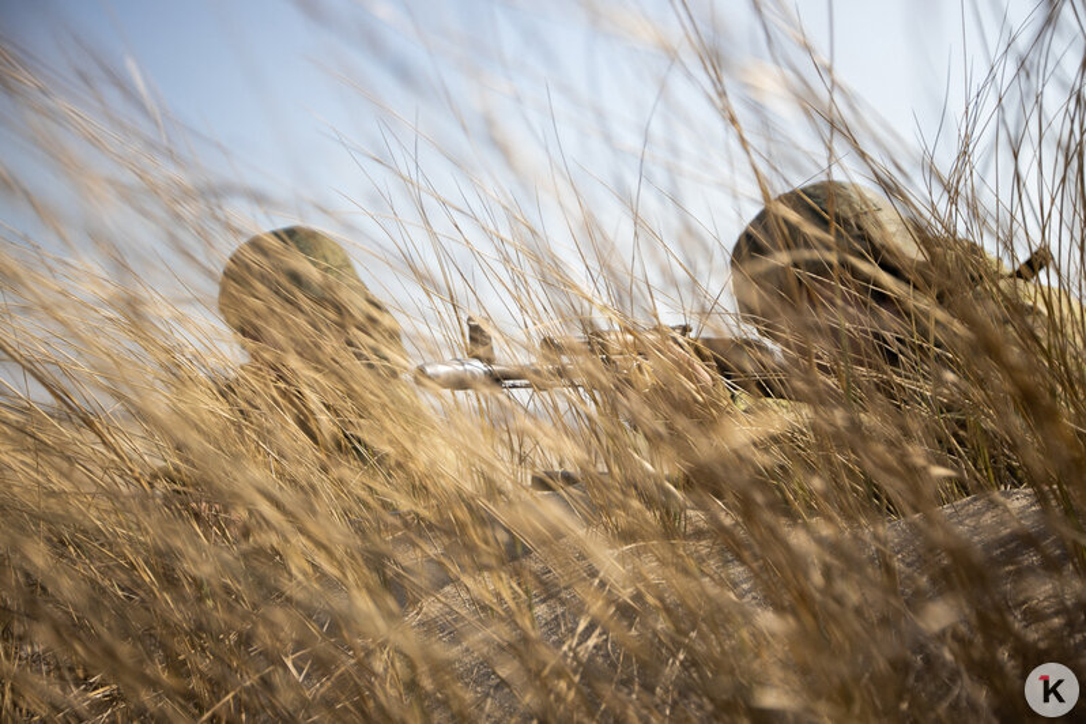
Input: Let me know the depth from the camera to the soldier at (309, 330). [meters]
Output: 1.078
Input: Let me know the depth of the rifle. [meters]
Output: 1.019
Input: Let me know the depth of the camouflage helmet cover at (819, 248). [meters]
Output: 0.998
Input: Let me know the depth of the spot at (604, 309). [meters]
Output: 1.002
